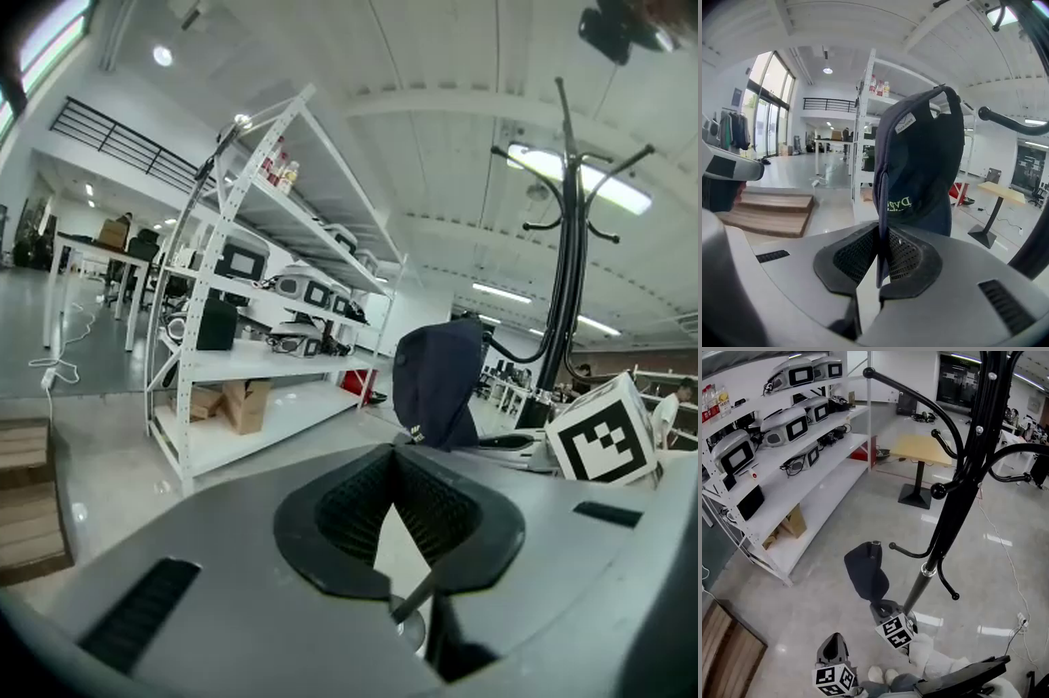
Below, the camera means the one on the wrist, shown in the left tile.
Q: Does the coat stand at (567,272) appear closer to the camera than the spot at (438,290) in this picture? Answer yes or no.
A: Yes.
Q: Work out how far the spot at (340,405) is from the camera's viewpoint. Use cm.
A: Seen from the camera, the spot at (340,405) lies at a depth of 207 cm.
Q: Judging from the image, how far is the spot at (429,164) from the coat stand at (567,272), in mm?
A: Measured point to point, the spot at (429,164) and the coat stand at (567,272) are 2374 mm apart.
